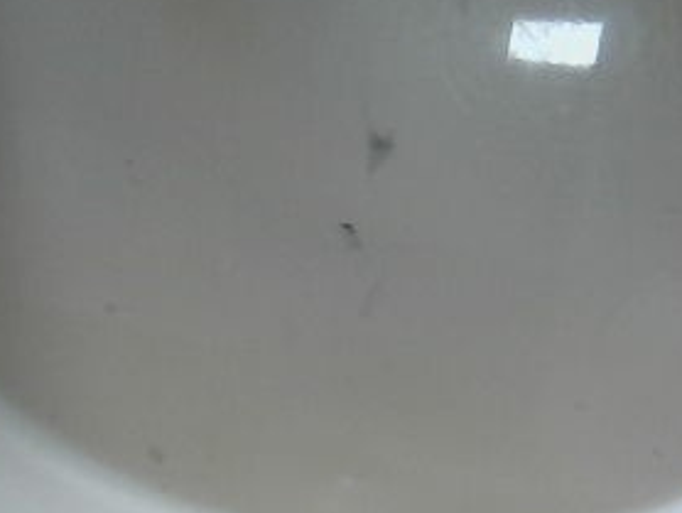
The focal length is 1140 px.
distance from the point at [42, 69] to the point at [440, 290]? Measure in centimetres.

approx. 8.2 centimetres

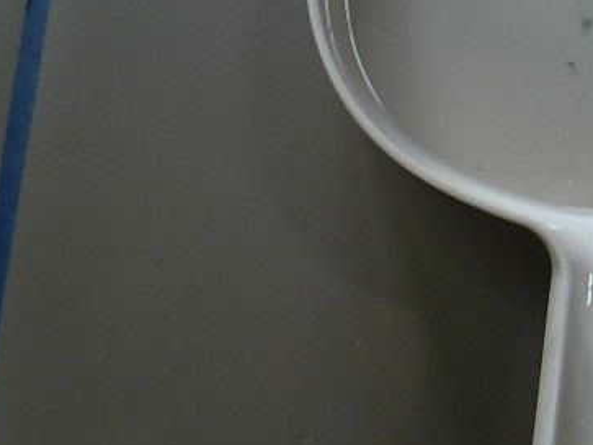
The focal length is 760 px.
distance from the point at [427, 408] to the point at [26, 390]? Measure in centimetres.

approx. 16.0 centimetres

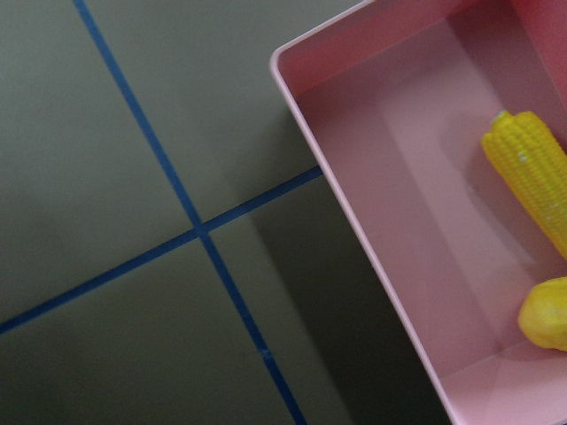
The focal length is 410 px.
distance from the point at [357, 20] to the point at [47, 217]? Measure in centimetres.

approx. 33.7 centimetres

